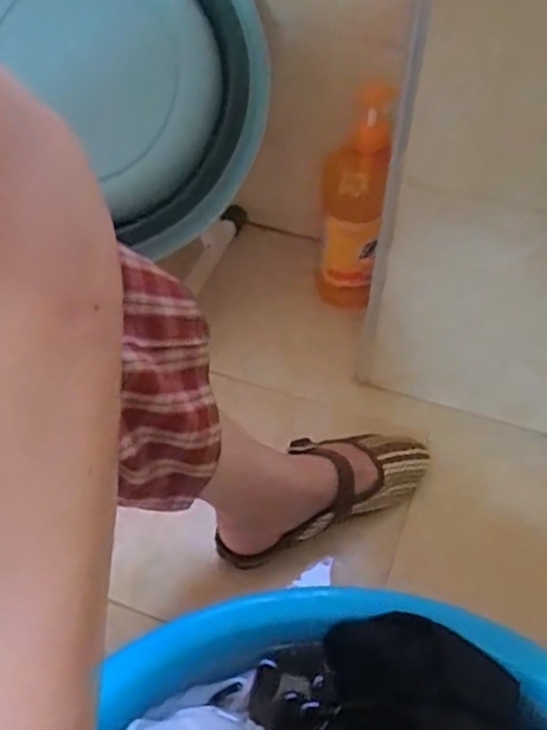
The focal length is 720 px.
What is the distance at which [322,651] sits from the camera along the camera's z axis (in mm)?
494

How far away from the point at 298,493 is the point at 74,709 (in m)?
0.448

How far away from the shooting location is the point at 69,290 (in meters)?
0.226

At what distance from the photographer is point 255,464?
0.629 meters

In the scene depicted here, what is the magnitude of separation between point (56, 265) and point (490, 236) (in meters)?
0.522

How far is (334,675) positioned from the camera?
48.5cm

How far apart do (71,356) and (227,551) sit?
49.8 centimetres

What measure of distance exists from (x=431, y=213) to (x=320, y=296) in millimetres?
275

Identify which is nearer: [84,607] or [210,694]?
[84,607]

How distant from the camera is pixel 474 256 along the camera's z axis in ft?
2.258

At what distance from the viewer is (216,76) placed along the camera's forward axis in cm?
69.0

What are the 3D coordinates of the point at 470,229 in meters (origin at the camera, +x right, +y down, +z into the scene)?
(0.181, -0.124, 0.667)

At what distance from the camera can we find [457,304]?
0.733 metres

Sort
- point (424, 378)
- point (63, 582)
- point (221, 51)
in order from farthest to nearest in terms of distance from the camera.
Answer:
1. point (424, 378)
2. point (221, 51)
3. point (63, 582)

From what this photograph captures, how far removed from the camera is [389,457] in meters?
0.748

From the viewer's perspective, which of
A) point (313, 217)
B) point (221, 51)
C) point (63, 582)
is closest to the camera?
point (63, 582)

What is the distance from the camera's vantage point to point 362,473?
0.707 m

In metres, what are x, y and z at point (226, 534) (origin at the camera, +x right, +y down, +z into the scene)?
(-0.045, 0.162, 0.678)

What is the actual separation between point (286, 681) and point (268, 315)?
515 mm

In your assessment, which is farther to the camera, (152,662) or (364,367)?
(364,367)

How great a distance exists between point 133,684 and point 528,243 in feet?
1.619

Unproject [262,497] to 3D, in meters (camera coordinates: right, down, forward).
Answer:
(-0.010, 0.121, 0.647)

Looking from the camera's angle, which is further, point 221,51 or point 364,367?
point 364,367
